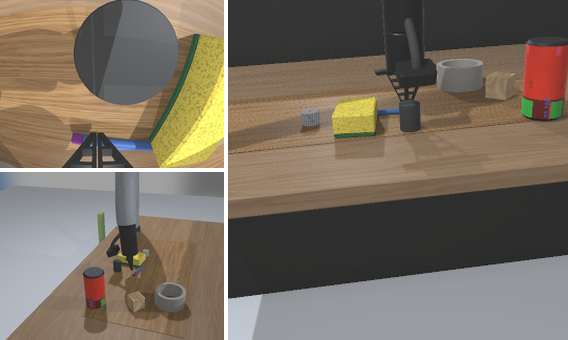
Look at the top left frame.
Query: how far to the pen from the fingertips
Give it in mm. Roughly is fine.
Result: 25
